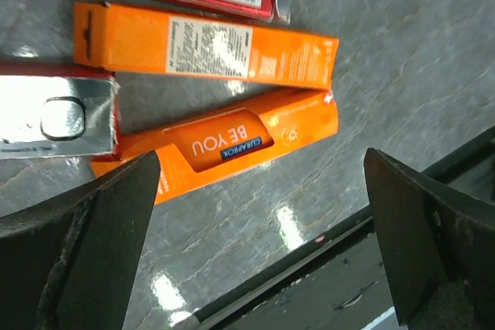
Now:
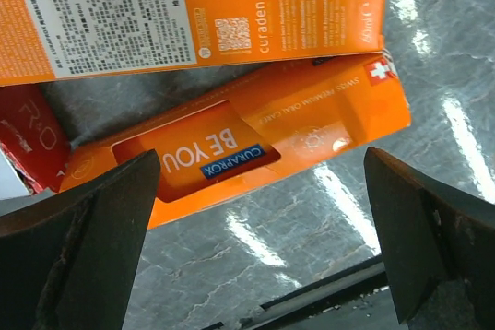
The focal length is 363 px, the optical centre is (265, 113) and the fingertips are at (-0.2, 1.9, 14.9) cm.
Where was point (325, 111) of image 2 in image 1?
[300, 118]
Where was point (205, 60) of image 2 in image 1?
[251, 77]
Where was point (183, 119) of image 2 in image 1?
[215, 117]
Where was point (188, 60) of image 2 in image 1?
[242, 75]
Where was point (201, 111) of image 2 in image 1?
[228, 113]
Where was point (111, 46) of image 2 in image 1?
[205, 59]
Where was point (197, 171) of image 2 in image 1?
[217, 154]
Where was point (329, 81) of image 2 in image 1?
[305, 100]
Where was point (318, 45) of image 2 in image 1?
[304, 80]
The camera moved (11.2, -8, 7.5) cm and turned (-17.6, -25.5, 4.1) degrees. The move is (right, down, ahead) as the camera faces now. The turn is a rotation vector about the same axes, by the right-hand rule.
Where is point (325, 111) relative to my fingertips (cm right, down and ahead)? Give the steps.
In image 1: (300, 118)
Lens distortion: small
Without the rotation = (300, 118) rotated by (17.6, 25.5, -4.1) degrees = (487, -18)
Shift in x = 487 − 325 = 162 px
Pixels from centre = 487 − 265 = 222 px
Depth = (focal length × move right − pixels from centre × move ahead) ÷ shift = (363 × 11.2 − 222 × 7.5) ÷ 162 = (4065.6 − 1665) ÷ 162 = 2400.6 ÷ 162 = 14.8 cm
Right of the camera = (x − centre x) × depth ÷ focal length = (325 − 265) × 14.8 ÷ 363 = 2.4 cm
Down from the camera = (y − centre y) × depth ÷ focal length = (111 − 113) × 14.8 ÷ 363 = -0.1 cm
From the fingertips = (right, down, depth) − fingertips = (2.4, -0.1, 14.8) − (-0.2, 1.9, 14.9) = (2.6, -2.0, -0.1) cm
Between the fingers? maybe
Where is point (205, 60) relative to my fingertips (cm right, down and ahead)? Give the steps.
In image 1: (251, 77)
Lens distortion: small
Without the rotation = (251, 77) rotated by (17.6, 25.5, -4.1) degrees = (421, -59)
Shift in x = 421 − 205 = 216 px
Pixels from centre = 421 − 265 = 156 px
Depth = (focal length × move right − pixels from centre × move ahead) ÷ shift = (363 × 11.2 − 156 × 7.5) ÷ 216 = (4065.6 − 1170) ÷ 216 = 2895.6 ÷ 216 = 13.4 cm
Right of the camera = (x − centre x) × depth ÷ focal length = (205 − 265) × 13.4 ÷ 363 = -2.2 cm
Down from the camera = (y − centre y) × depth ÷ focal length = (60 − 113) × 13.4 ÷ 363 = -2.0 cm
From the fingertips = (right, down, depth) − fingertips = (-2.2, -2.0, 13.4) − (-0.2, 1.9, 14.9) = (-2.0, -3.9, -1.5) cm
Between the fingers? no
